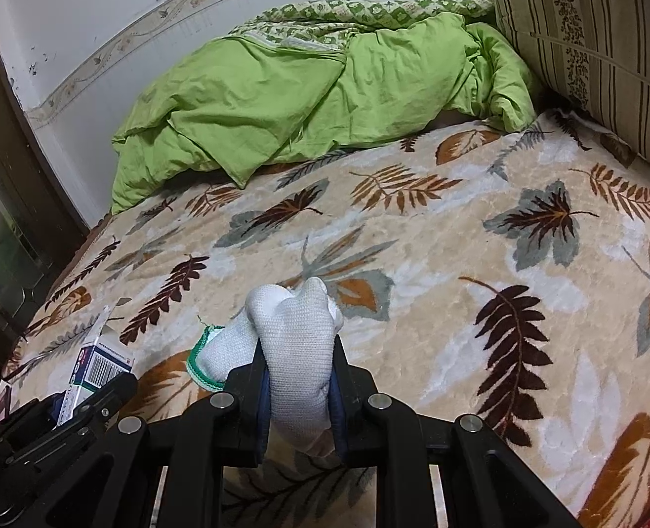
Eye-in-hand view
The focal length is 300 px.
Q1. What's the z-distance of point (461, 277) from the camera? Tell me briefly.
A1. Looks like 24.8 cm.

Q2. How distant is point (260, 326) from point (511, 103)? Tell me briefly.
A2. ~57.7 cm

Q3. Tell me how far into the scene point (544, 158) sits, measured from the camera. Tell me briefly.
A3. 35.6 cm or so.

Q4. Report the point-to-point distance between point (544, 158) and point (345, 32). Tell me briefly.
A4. Roughly 50.1 cm.

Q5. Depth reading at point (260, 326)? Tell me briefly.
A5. I'd estimate 11.3 cm.

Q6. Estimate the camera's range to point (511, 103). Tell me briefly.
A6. About 42.1 cm from the camera.

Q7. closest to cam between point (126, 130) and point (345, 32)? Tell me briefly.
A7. Point (345, 32), I think.

